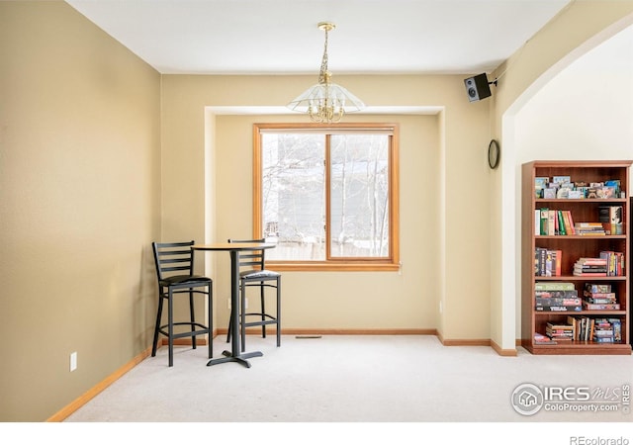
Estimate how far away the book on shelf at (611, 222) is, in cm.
468.8
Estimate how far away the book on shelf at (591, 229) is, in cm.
466.0
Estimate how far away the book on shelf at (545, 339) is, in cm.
464.1
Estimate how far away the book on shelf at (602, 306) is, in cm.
469.9
